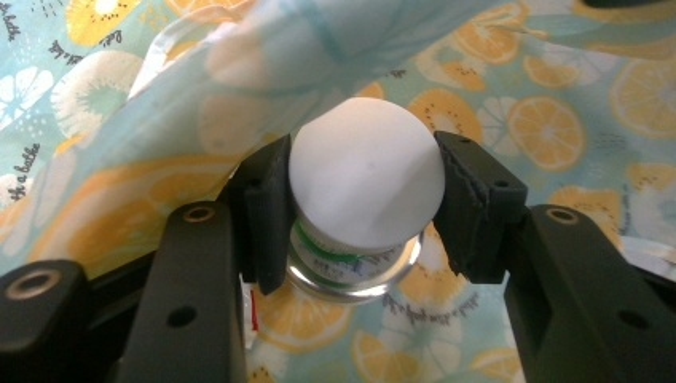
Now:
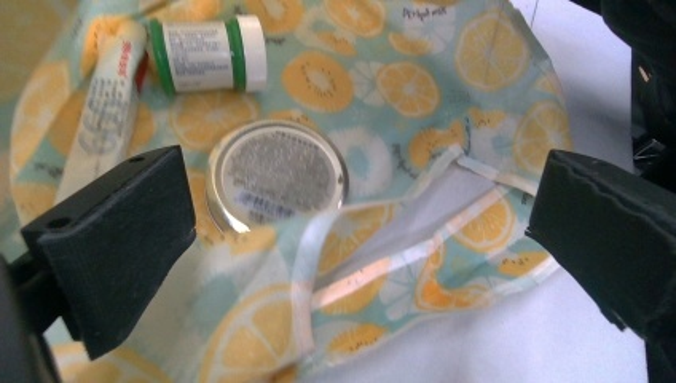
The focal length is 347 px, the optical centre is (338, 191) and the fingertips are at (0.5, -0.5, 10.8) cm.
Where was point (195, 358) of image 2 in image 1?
out of view
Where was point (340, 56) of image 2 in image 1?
[468, 93]
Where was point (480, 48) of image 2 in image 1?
[654, 85]
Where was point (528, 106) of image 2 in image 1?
out of view
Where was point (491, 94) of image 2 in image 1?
[659, 143]
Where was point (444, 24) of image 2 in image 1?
[601, 51]
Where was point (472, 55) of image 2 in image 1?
[639, 91]
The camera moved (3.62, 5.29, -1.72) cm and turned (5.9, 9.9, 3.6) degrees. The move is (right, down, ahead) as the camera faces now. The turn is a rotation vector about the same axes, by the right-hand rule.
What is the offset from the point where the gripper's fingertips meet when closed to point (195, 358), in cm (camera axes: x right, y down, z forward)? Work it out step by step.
Match in image 1: out of view, so can't triangulate
Depth ≈ 13.0 cm
Right of the camera = (x − centre x) × depth ÷ focal length = (195 − 338) × 13.0 ÷ 347 = -5.4 cm
Down from the camera = (y − centre y) × depth ÷ focal length = (358 − 191) × 13.0 ÷ 347 = 6.3 cm
Offset = (right, down, depth) − fingertips = (-5.4, 6.3, 13.0) − (0.5, -0.5, 10.8) = (-5.9, 6.8, 2.2) cm
Would the fingertips close on that exact spot? no
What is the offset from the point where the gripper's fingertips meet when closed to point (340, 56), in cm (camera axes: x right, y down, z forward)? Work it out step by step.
Match in image 1: (468, 93)
Lens distortion: small
With the camera's turn undone = (468, 93) rotated by (-5.9, -9.9, -3.6) degrees = (396, 129)
Parallax in y = 129 − 56 = 73 px
Pixels from centre = 129 − 191 = -62 px
Depth = (focal length × move down − pixels from centre × move ahead) ÷ parallax = (347 × 5.29 − (-62) × (-1.72)) ÷ 73 = (1835.63 − 106.64) ÷ 73 = 1728.99 ÷ 73 = 23.7 cm
Right of the camera = (x − centre x) × depth ÷ focal length = (340 − 338) × 23.7 ÷ 347 = 0.1 cm
Down from the camera = (y − centre y) × depth ÷ focal length = (56 − 191) × 23.7 ÷ 347 = -9.2 cm
Offset = (right, down, depth) − fingertips = (0.1, -9.2, 23.7) − (0.5, -0.5, 10.8) = (-0.4, -8.7, 12.9) cm
Would the fingertips close on that exact spot? no
